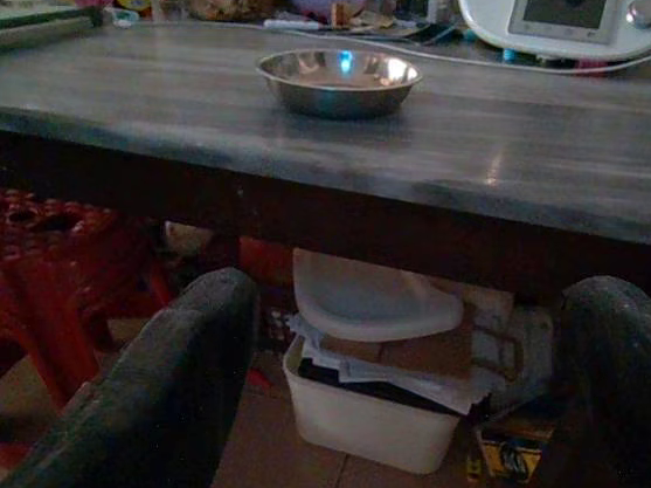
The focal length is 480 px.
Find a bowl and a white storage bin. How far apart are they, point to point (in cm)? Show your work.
Bowl: at (344, 91), depth ≈ 34.7 cm
White storage bin: at (403, 437), depth ≈ 79.9 cm
Gap across the image ≈ 42.3 cm
Depth gap = 79.9 - 34.7 = 45.2 cm
Straight-line distance = √(gap across the image² + depth gap²) = √(42.3² + 45.2²) = 61.9 cm
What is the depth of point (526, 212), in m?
0.28
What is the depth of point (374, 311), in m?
0.79
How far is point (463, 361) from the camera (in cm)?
75.4
